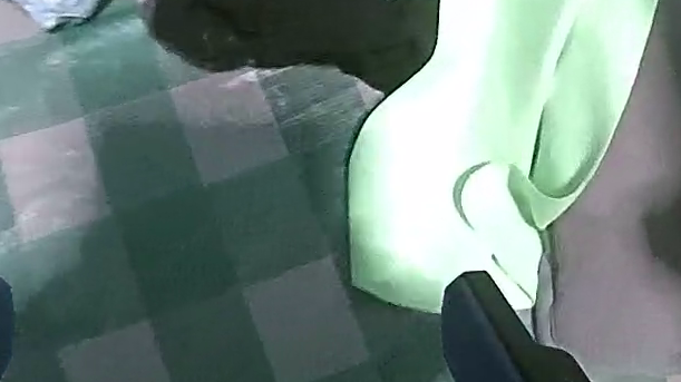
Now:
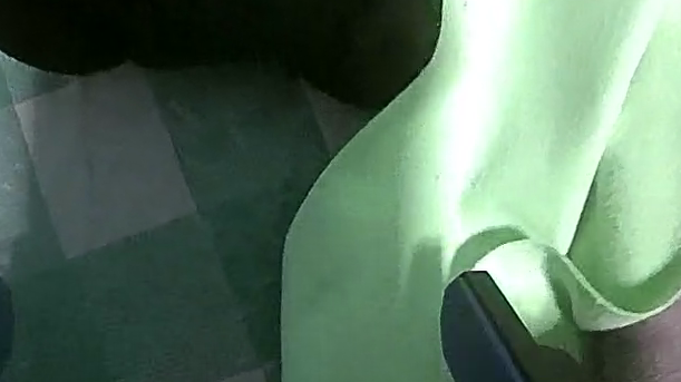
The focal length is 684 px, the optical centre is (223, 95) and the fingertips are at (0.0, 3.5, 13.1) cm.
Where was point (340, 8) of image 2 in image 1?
[380, 27]
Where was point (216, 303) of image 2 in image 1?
[303, 212]
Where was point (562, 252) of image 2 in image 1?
[523, 171]
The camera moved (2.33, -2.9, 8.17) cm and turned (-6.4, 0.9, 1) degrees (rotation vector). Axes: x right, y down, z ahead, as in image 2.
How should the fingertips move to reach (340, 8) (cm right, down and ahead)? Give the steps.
Same point in image 1: (380, 27)
Lens distortion: small
With the camera's turn undone = (380, 27) rotated by (6.4, -0.9, -1) degrees = (370, -54)
Parallax in y = -54 − 8 = -62 px
Pixels from centre = -54 − 95 = -149 px
Depth = (focal length × move down − pixels from centre × move ahead) / parallax = (684 × (-2.9) − (-149) × 8.17) / (-62) = (-1983.6 − (-1217.33)) / (-62) = -766.27 / (-62) = 12.4 cm
Right of the camera = (x − centre x) × depth / focal length = (340 − 223) × 12.4 / 684 = 2.1 cm
Down from the camera = (y − centre y) × depth / focal length = (8 − 95) × 12.4 / 684 = -1.6 cm
From the fingertips = (right, down, depth) − fingertips = (2.1, -1.6, 12.4) − (0.0, 3.5, 13.1) = (2.1, -5.1, -0.7) cm
Between the fingers? no
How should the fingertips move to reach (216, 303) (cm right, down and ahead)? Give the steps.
Same point in image 1: (303, 212)
Lens distortion: small
With the camera's turn undone = (303, 212) rotated by (6.4, -0.9, -1) degrees = (293, 133)
Parallax in y = 133 − 303 = -170 px
Pixels from centre = 133 − 95 = 38 px
Depth = (focal length × move down − pixels from centre × move ahead) / parallax = (684 × (-2.9) − 38 × 8.17) / (-170) = (-1983.6 − 310.46) / (-170) = -2294.06 / (-170) = 13.5 cm
Right of the camera = (x − centre x) × depth / focal length = (216 − 223) × 13.5 / 684 = -0.1 cm
Down from the camera = (y − centre y) × depth / focal length = (303 − 95) × 13.5 / 684 = 4.1 cm
From the fingertips = (right, down, depth) − fingertips = (-0.1, 4.1, 13.5) − (0.0, 3.5, 13.1) = (-0.1, 0.6, 0.4) cm
Between the fingers? yes
